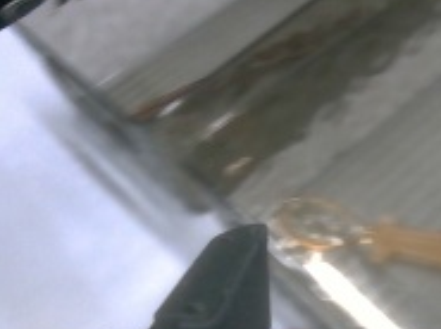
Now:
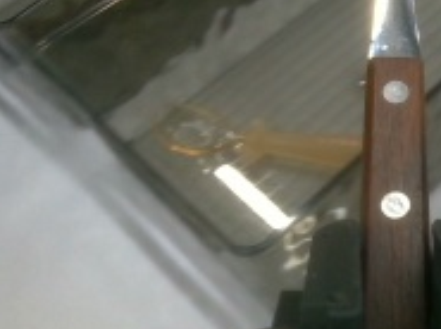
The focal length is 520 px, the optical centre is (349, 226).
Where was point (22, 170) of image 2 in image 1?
[135, 257]
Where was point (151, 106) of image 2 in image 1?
[269, 195]
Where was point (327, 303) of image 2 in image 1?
on the gripper
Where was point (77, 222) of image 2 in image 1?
hidden
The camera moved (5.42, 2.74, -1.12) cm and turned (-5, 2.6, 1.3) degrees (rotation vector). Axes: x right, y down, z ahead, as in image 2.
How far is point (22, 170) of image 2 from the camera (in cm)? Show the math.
In image 1: (135, 257)
Lens distortion: small
With the camera's turn undone = (135, 257) rotated by (5, -2.6, -1.3) degrees = (108, 217)
Shift in x = 108 - 22 = 86 px
Pixels from centre = 108 - 349 = -241 px
Depth = (focal length * move right - pixels from centre * move ahead) / shift = (520 * 5.42 - (-241) * (-1.12)) / 86 = (2818.4 - 269.92) / 86 = 2548.48 / 86 = 29.6 cm
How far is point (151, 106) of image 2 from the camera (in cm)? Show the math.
In image 1: (269, 195)
Lens distortion: small
With the camera's turn undone = (269, 195) rotated by (5, -2.6, -1.3) degrees = (243, 151)
Shift in x = 243 - 151 = 92 px
Pixels from centre = 243 - 349 = -106 px
Depth = (focal length * move right - pixels from centre * move ahead) / shift = (520 * 5.42 - (-106) * (-1.12)) / 92 = (2818.4 - 118.72) / 92 = 2699.68 / 92 = 29.3 cm
